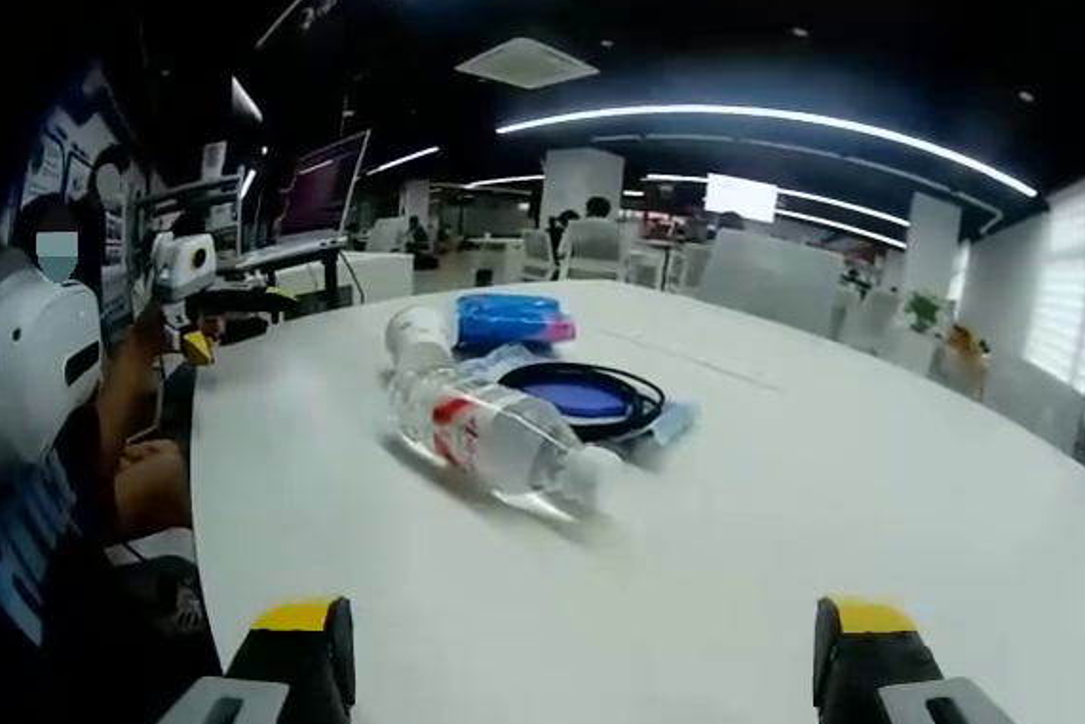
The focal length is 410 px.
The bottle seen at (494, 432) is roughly 5.9 cm across.
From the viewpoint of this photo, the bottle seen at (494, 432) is 22.2 cm away.
